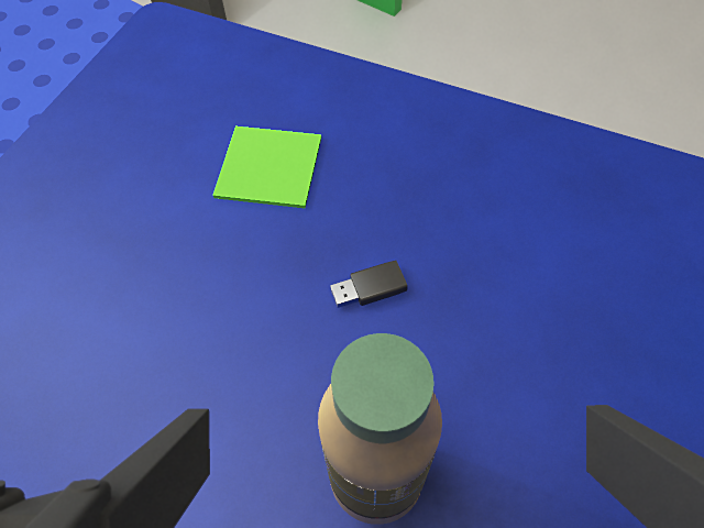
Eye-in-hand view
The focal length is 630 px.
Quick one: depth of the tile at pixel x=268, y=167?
37.8 centimetres.

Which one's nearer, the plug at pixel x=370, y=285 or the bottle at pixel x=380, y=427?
The bottle.

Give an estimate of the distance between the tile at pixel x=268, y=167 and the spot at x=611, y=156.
20.7 centimetres.

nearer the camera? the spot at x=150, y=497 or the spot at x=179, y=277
The spot at x=150, y=497.

